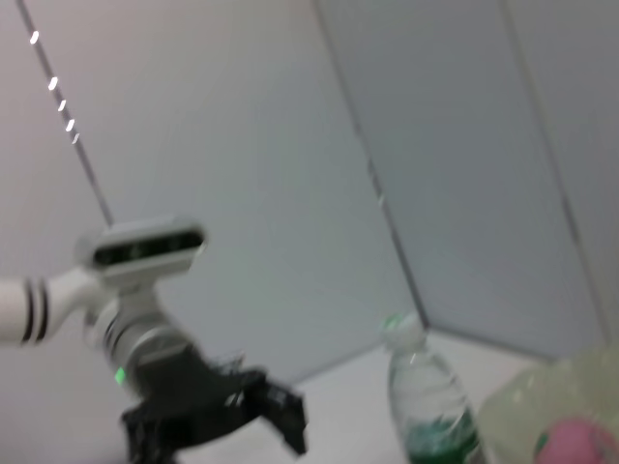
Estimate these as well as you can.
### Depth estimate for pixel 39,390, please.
76.9 cm

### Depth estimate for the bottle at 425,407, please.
42.9 cm

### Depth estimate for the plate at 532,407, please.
55.2 cm

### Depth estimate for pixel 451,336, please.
89.3 cm

